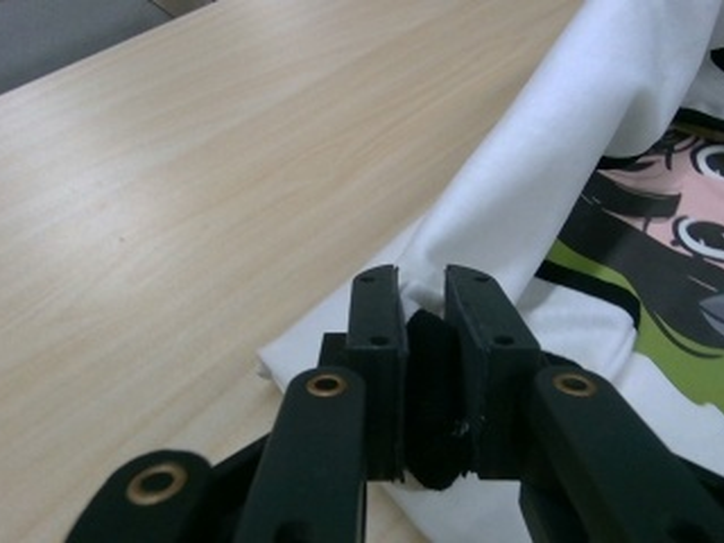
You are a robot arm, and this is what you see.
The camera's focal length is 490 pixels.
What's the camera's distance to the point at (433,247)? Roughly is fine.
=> 0.14 m
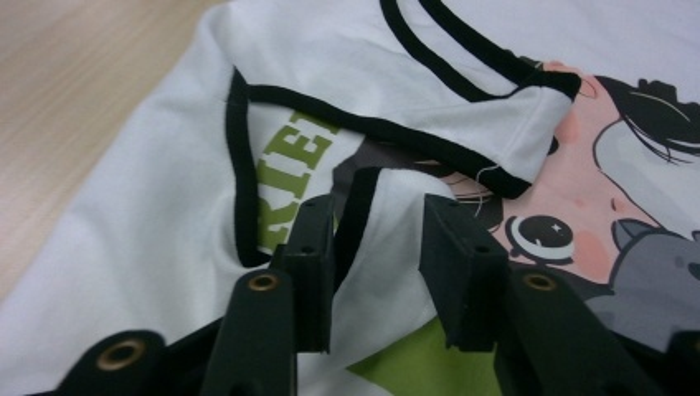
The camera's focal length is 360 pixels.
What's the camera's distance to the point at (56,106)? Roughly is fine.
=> 0.18 m
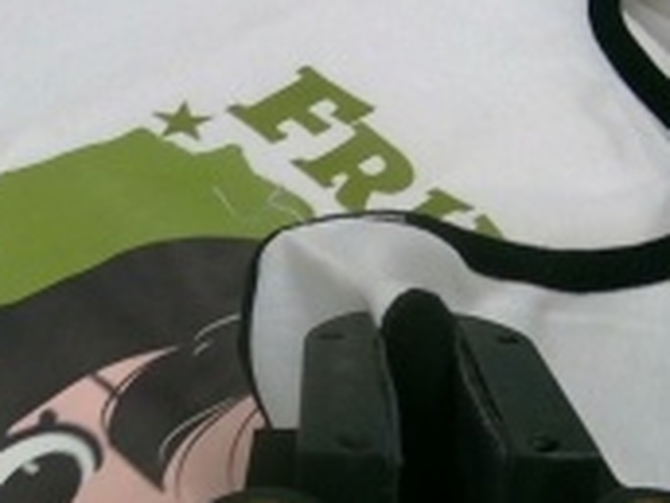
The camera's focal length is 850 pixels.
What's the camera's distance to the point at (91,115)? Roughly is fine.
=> 0.20 m
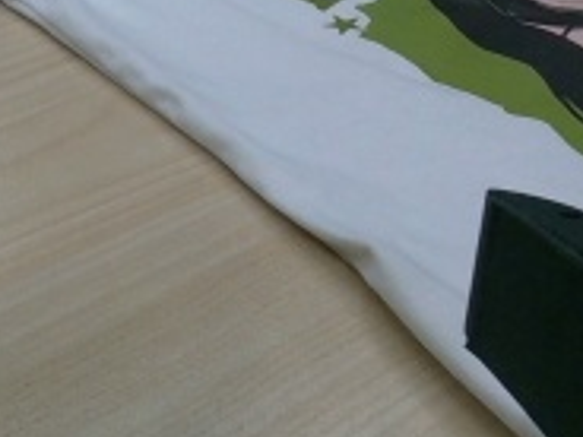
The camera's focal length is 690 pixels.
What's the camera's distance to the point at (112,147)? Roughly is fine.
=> 0.19 m
